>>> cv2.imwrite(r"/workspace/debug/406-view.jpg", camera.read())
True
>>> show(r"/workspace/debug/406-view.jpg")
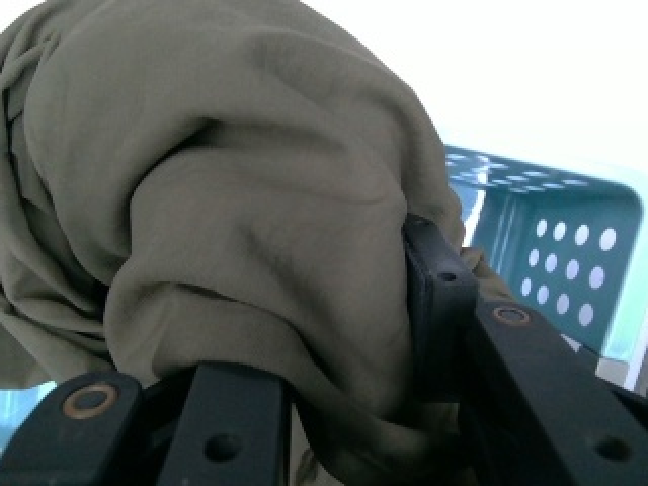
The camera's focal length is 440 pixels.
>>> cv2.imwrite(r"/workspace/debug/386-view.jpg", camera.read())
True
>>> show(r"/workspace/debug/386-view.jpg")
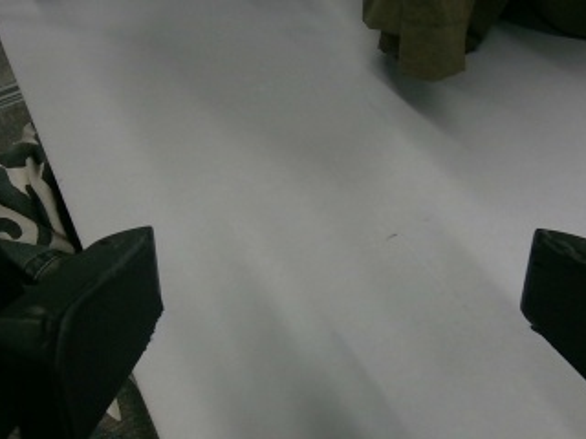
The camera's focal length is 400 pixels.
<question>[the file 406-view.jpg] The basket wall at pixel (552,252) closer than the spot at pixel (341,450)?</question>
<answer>Nope.</answer>
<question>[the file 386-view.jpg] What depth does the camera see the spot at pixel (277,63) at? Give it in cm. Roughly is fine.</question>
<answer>25cm.</answer>
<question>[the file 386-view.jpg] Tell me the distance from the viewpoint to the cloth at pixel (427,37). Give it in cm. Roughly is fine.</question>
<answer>19cm.</answer>
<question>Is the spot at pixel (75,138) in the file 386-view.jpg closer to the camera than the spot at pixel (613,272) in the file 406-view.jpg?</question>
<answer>Nope.</answer>
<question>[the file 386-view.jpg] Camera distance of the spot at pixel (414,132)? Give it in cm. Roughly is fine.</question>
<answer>21cm.</answer>
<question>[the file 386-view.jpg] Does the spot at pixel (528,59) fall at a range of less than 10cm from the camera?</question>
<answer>Nope.</answer>
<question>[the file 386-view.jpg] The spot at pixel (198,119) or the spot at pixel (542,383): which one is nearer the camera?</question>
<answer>The spot at pixel (542,383).</answer>
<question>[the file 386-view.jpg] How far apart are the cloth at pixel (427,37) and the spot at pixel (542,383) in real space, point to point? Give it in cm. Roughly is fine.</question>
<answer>16cm.</answer>
